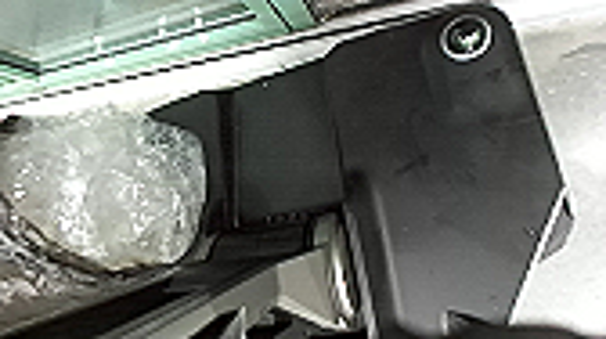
Pick the farther one: the spot at pixel (200, 59) or the spot at pixel (308, 311).
a. the spot at pixel (200, 59)
b. the spot at pixel (308, 311)
Answer: a
camera distance: the spot at pixel (156, 261) less than the spot at pixel (55, 268)?
a. No
b. Yes
Answer: a
What's the camera's distance to the spot at pixel (232, 189)?
a. 80.9 centimeters
b. 50.3 centimeters
Answer: b
If I'm looking through this camera, how far away is the spot at pixel (326, 272)?
a. 15.5 centimeters
b. 128.8 centimeters
c. 63.6 centimeters
d. 31.4 centimeters
Answer: d
